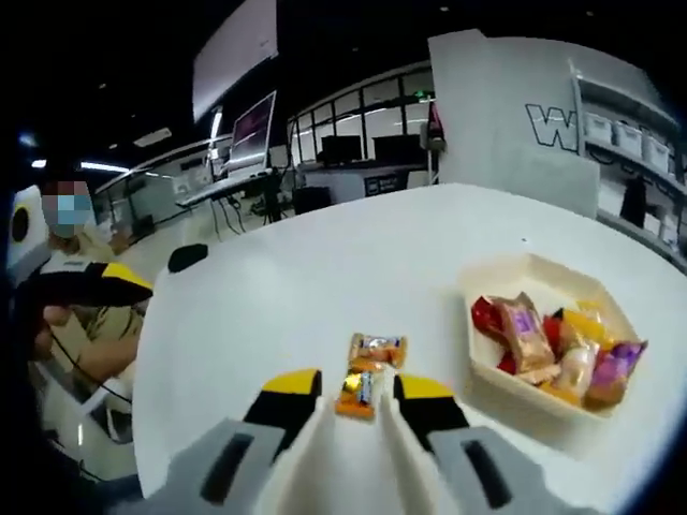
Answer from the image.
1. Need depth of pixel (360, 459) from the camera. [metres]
0.095 metres.
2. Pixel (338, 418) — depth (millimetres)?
121 millimetres.
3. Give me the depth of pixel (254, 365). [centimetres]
16.2 centimetres.
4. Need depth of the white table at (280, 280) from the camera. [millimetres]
281 millimetres.
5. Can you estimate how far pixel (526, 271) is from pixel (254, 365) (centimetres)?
31.0 centimetres.
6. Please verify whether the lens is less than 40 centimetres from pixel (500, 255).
Yes.
